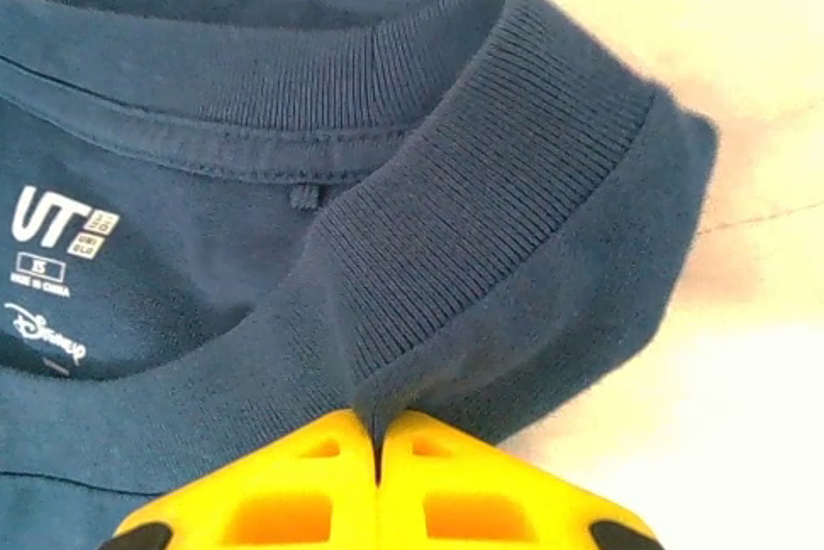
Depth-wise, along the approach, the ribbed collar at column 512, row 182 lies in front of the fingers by 2 centimeters.
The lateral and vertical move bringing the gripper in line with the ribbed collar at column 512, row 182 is 2 centimeters right and 3 centimeters up.
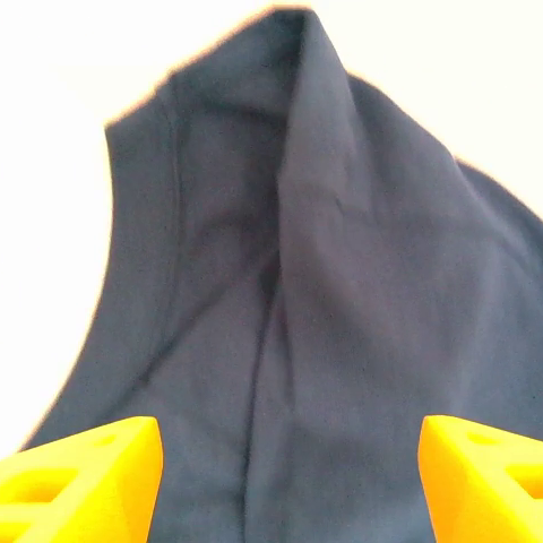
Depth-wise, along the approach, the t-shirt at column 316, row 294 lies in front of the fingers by 8 centimeters.
